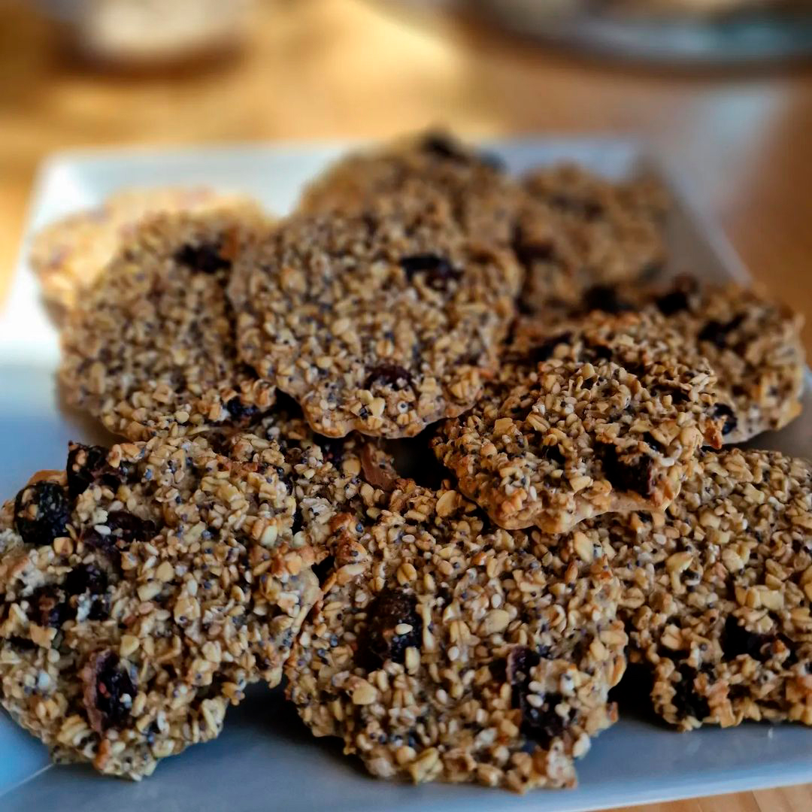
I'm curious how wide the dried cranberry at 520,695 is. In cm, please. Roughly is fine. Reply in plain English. Measured across, the dried cranberry at 520,695 comes to 1 centimeter.
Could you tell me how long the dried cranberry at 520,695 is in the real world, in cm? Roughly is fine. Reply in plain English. Physically, the dried cranberry at 520,695 is about 2 centimeters in length.
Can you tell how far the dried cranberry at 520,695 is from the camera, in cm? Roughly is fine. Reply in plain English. The estimated depth of the dried cranberry at 520,695 from the camera is 25 centimeters.
